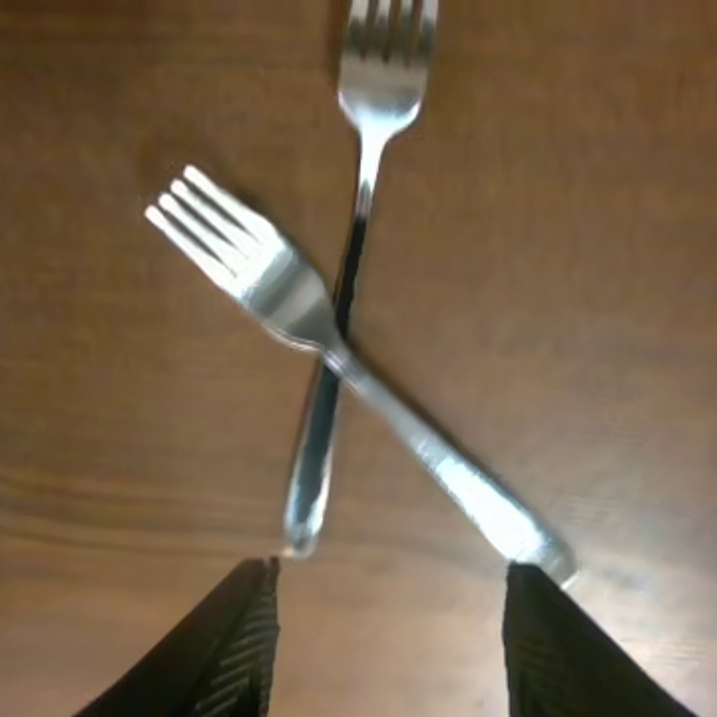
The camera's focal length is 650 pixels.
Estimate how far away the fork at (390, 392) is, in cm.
22.7
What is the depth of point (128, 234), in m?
0.214
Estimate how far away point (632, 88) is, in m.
0.201
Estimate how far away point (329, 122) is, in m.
0.205
